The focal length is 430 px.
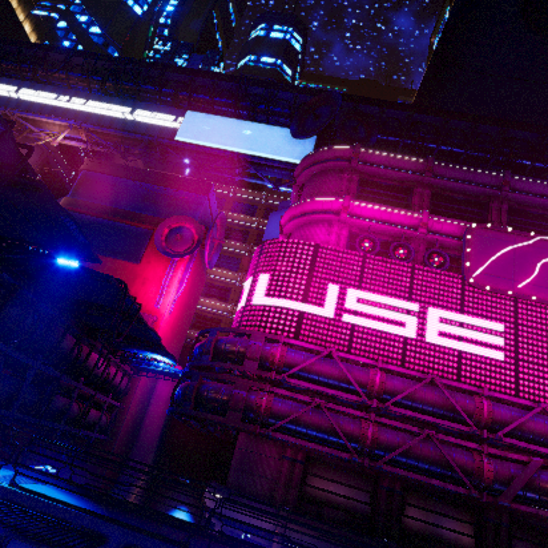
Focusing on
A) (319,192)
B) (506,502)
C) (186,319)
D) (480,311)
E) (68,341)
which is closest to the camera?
(506,502)

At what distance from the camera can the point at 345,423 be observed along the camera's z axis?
20.6 m

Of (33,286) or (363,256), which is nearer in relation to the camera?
(33,286)

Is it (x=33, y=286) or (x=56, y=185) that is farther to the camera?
(x=56, y=185)

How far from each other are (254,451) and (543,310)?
58.3 ft

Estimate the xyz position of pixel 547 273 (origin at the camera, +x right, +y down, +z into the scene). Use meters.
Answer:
(15.69, -0.17, 25.98)

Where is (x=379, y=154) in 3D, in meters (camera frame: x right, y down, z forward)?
(7.37, -8.54, 30.34)

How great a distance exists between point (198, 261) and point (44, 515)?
1212 inches

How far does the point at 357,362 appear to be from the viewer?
2454cm

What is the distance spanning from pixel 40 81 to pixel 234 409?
42673mm

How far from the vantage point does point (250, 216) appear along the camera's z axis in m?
63.3

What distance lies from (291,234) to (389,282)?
28.6ft

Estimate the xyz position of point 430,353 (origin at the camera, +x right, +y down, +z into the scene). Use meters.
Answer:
(8.26, 4.13, 23.80)

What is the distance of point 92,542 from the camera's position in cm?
1015

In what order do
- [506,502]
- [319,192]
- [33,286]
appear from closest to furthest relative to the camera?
1. [33,286]
2. [506,502]
3. [319,192]

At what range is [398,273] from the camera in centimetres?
2571

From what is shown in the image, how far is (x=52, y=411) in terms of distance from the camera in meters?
21.2

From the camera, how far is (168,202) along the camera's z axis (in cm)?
3865

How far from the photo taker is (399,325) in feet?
80.0

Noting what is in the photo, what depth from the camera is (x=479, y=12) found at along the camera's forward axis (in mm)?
51107

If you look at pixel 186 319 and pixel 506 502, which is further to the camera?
pixel 186 319

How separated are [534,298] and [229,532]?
20621 mm

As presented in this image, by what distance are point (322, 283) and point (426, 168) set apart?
39.4 ft
